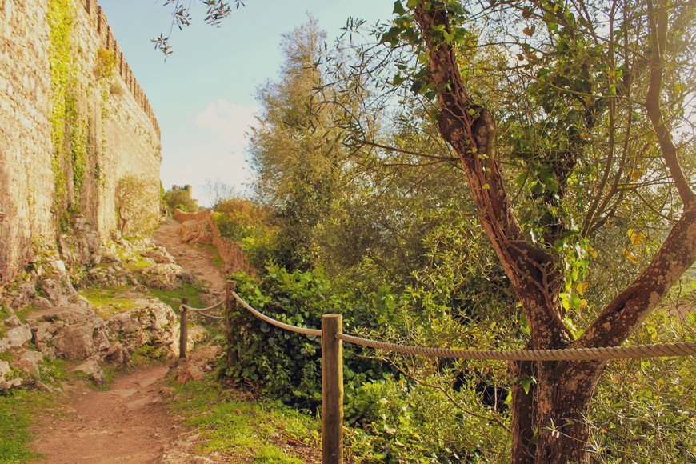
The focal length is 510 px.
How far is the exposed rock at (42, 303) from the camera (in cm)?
802.3
